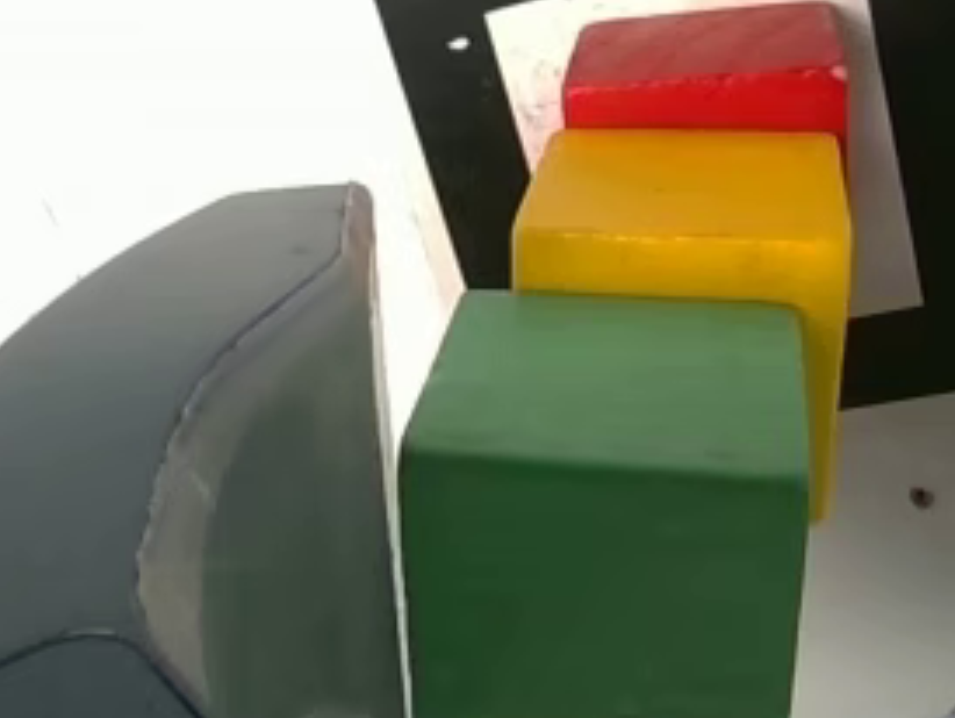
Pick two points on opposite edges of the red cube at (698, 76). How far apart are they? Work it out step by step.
Real span ≈ 4.0 cm
Edge pixels: (566, 76), (845, 76)
Span in pixels = 845 - 566 = 279 px
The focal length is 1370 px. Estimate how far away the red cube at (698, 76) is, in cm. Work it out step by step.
Distance from the camera = focal length × real span / span in pixels = 1370 × 4.0 / 279 = 19.6 cm
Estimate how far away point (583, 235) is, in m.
0.17
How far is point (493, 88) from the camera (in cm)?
24.1
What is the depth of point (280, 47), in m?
0.25
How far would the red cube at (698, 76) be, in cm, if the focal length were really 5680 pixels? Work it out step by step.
Distance from the camera = focal length × real span / span in pixels = 5680 × 4.0 / 279 = 81.4 cm
